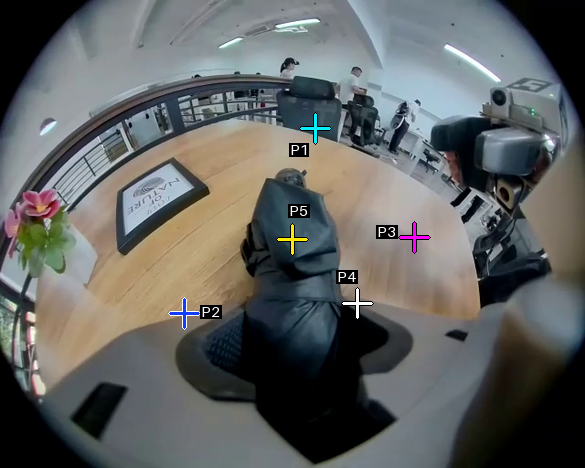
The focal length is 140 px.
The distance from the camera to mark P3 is 6.9 inches.
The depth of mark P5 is 3.6 inches.
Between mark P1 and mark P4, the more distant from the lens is mark P1.
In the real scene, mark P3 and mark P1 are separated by 42.4 inches, point to point.
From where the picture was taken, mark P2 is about 3.7 inches away.
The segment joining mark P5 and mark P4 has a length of 2.7 inches.
